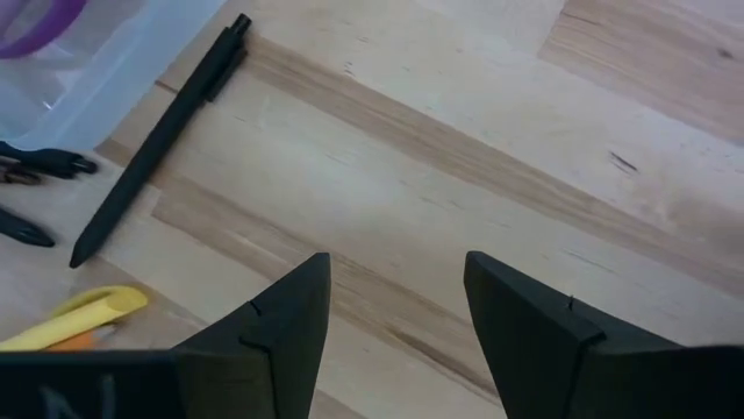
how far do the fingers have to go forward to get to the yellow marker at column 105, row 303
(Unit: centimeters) 5 cm.
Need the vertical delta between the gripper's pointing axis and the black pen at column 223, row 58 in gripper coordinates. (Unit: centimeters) Up: 6 cm.
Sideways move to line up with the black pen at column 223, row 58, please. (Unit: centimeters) Left: 8 cm.
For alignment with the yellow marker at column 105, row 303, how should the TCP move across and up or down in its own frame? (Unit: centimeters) Left: 13 cm, down: 5 cm.
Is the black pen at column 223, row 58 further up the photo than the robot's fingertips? Yes.
